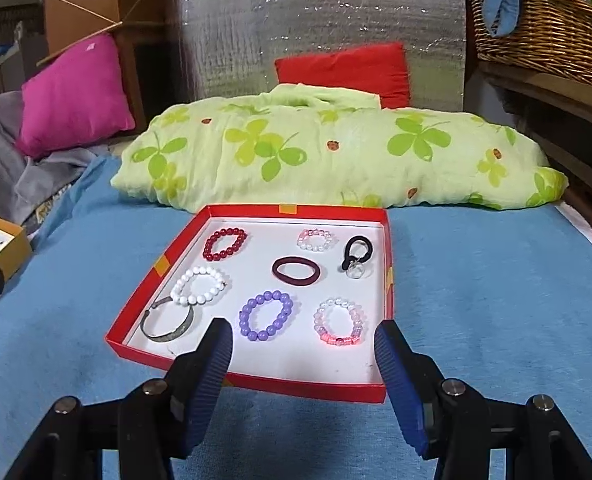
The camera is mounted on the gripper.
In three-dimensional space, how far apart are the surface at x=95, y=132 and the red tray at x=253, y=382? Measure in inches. It's about 32.4 inches.
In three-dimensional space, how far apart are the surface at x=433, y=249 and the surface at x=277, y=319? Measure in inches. It's about 8.7 inches.
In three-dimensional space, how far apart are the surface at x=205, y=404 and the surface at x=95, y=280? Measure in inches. It's about 15.8 inches.
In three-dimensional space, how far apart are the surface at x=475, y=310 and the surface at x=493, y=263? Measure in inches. It's about 3.7 inches.
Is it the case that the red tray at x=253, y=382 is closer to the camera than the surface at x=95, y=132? Yes
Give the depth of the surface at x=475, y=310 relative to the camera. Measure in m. Roughly 0.294 metres.
